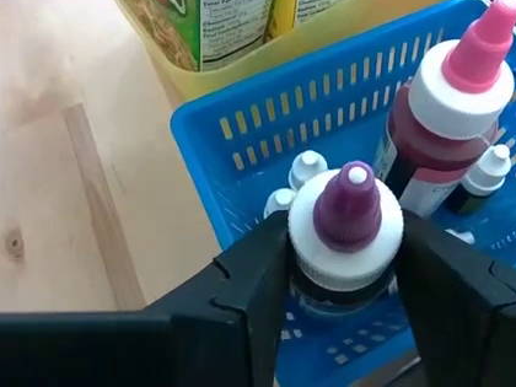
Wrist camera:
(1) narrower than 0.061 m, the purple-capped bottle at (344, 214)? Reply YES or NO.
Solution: YES.
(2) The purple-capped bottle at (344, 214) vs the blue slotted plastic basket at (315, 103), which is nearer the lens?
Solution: The purple-capped bottle.
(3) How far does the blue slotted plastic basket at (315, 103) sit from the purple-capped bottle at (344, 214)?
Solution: 0.112 m.
